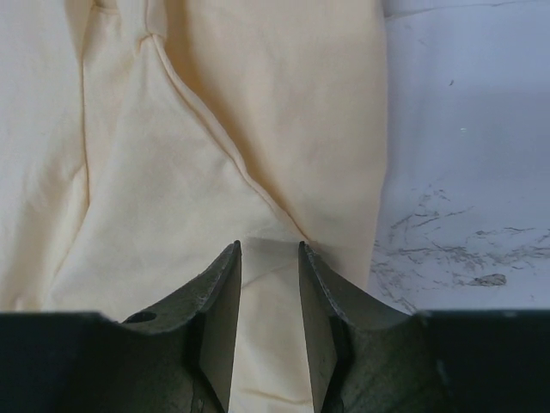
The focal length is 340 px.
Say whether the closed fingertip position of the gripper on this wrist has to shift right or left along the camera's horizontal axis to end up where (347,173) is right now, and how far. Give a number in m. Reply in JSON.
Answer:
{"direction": "right", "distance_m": 0.032}

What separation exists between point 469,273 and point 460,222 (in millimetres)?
28

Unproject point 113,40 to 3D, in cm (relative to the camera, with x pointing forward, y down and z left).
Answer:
(14.0, -7.0, 6.8)

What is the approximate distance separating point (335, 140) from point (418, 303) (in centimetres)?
9.9

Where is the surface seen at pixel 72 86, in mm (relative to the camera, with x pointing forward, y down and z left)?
(154, -56, 93)

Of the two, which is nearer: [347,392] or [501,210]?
[347,392]

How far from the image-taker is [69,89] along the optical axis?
156 millimetres

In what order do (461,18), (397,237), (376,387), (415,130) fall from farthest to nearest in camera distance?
(397,237), (415,130), (461,18), (376,387)

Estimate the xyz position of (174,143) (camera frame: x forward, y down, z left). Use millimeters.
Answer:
(141, -27, 42)

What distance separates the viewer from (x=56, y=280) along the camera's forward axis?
20.1 centimetres

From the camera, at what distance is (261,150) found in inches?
5.46

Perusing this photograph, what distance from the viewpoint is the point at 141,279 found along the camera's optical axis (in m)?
0.187

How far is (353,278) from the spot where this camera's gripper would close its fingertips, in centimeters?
4.4

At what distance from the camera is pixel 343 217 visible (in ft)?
0.473

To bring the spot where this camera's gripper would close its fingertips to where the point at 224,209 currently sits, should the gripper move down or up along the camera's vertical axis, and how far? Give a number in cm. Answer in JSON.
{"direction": "up", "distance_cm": 2.0}

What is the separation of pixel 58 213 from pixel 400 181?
185 mm

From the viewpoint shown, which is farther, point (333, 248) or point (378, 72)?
point (333, 248)

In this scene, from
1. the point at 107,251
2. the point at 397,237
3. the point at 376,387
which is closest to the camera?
the point at 376,387

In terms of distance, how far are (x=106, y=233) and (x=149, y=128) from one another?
66mm

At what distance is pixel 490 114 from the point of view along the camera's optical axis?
4.87 inches

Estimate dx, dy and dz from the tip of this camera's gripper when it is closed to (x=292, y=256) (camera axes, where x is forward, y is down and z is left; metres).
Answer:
(0.011, 0.003, -0.011)

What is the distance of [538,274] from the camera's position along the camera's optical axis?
14.8 centimetres

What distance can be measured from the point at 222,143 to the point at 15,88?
115 mm

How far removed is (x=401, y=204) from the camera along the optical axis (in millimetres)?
149

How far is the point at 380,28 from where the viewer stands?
112 millimetres

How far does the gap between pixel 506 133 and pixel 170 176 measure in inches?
5.39

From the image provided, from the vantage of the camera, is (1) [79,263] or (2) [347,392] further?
(1) [79,263]
